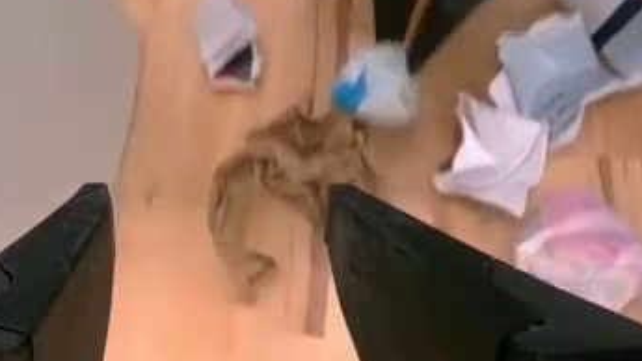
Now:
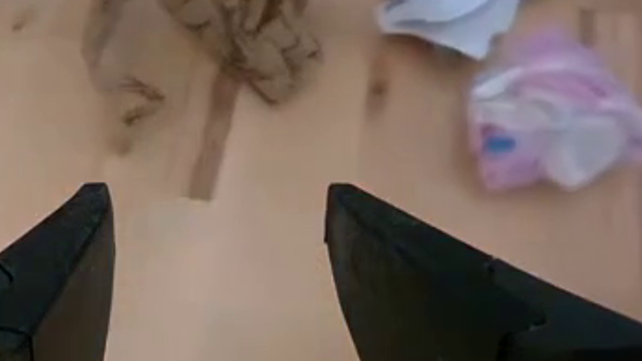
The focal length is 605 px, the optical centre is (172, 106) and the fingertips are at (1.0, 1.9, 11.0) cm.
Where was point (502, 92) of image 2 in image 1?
[540, 251]
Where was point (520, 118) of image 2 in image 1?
[555, 272]
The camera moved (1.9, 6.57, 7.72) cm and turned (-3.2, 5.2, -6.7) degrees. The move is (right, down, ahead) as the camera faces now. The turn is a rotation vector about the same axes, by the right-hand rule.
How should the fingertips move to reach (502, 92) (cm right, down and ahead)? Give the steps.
In image 1: (540, 251)
Lens distortion: small
Corrected for the turn = (540, 251) rotated by (3.2, -5.2, 6.7) degrees = (449, 246)
Shift in y = 246 - 92 = 154 px
Pixels from centre = 246 - 106 = 140 px
Depth = (focal length · move down - pixels from centre · move ahead) / shift = (605 · 6.57 - 140 · 7.72) / 154 = (3974.85 - 1080.8) / 154 = 2894.05 / 154 = 18.8 cm
Right of the camera = (x - centre x) · depth / focal length = (502 - 172) · 18.8 / 605 = 10.3 cm
Down from the camera = (y - centre y) · depth / focal length = (92 - 106) · 18.8 / 605 = -0.4 cm
From the fingertips = (right, down, depth) - fingertips = (10.3, -0.4, 18.8) - (1.0, 1.9, 11.0) = (9.3, -2.3, 7.8) cm
Would closing now pinch that exact spot? no
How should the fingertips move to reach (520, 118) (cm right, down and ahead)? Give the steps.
In image 1: (555, 272)
Lens distortion: small
Corrected for the turn = (555, 272) rotated by (3.2, -5.2, 6.7) degrees = (459, 267)
Shift in y = 267 - 118 = 149 px
Pixels from centre = 267 - 106 = 161 px
Depth = (focal length · move down - pixels from centre · move ahead) / shift = (605 · 6.57 - 161 · 7.72) / 149 = (3974.85 - 1242.92) / 149 = 2731.93 / 149 = 18.3 cm
Right of the camera = (x - centre x) · depth / focal length = (520 - 172) · 18.3 / 605 = 10.5 cm
Down from the camera = (y - centre y) · depth / focal length = (118 - 106) · 18.3 / 605 = 0.4 cm
From the fingertips = (right, down, depth) - fingertips = (10.5, 0.4, 18.3) - (1.0, 1.9, 11.0) = (9.5, -1.5, 7.3) cm
Would closing now pinch that exact spot? no
